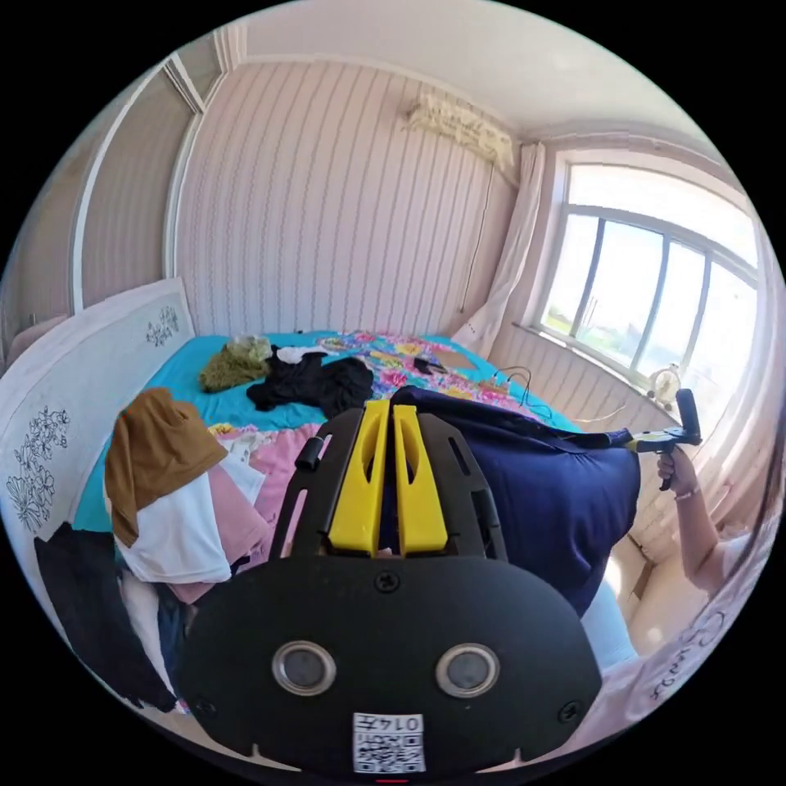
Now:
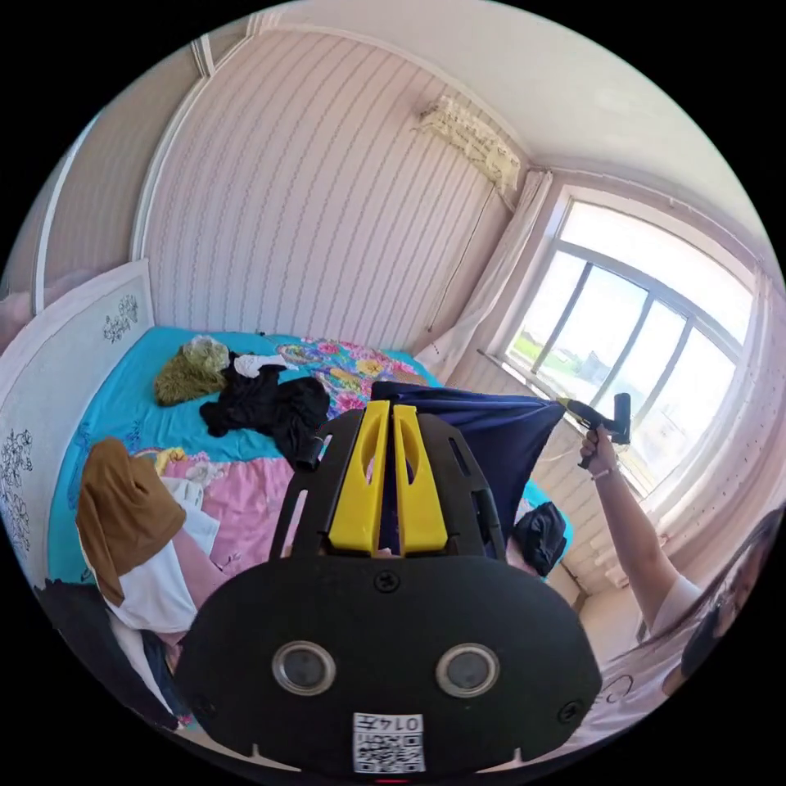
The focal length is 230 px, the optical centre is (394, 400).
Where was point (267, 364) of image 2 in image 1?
[308, 352]
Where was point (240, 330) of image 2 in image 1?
[278, 331]
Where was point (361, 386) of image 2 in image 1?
[402, 364]
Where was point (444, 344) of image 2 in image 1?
[478, 322]
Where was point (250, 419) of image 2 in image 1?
[296, 394]
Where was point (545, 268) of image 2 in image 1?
[561, 232]
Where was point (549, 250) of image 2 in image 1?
[561, 216]
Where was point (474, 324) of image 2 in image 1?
[504, 298]
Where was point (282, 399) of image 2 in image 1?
[326, 377]
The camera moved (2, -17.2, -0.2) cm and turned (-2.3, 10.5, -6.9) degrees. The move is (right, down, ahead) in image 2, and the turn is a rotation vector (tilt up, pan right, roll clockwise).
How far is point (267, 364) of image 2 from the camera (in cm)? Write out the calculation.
In image 1: (308, 352)
Lens distortion: too large to triangulate
Depth by eye ≈ 100.1 cm
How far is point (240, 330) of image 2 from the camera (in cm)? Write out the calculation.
In image 1: (278, 331)
Lens distortion: too large to triangulate
Depth by eye ≈ 120.3 cm
